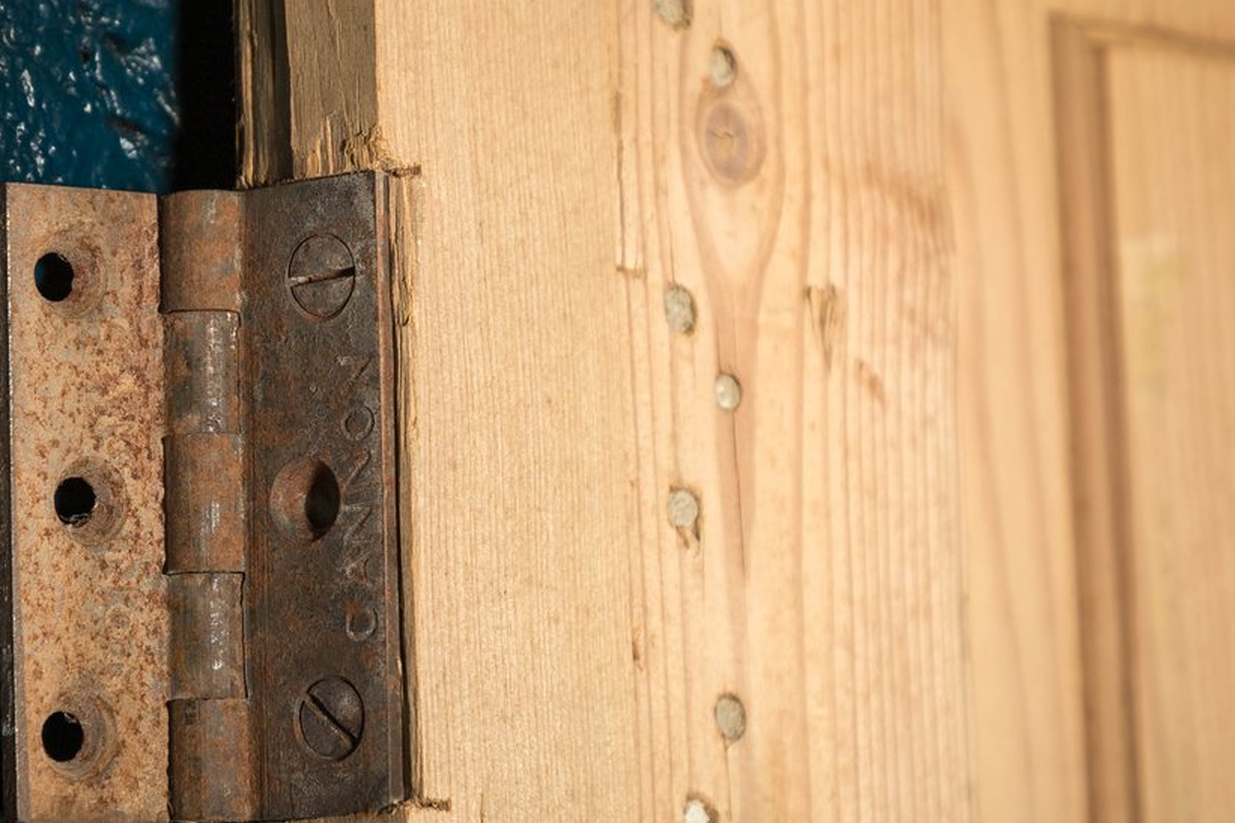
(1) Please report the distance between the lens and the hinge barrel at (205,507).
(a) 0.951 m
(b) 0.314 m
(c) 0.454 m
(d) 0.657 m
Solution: b
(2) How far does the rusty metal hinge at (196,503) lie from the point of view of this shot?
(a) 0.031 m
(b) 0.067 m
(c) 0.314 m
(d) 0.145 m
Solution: c
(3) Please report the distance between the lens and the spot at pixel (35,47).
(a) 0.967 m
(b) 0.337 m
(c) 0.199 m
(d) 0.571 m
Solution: b
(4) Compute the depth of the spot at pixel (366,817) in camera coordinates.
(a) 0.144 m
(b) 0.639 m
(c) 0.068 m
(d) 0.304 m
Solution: d
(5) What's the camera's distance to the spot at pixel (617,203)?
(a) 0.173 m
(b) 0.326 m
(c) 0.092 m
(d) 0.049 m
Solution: b
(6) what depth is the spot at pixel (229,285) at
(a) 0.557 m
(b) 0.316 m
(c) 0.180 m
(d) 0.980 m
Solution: b
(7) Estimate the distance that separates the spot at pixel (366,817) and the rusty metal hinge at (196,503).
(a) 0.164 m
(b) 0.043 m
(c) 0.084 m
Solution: b
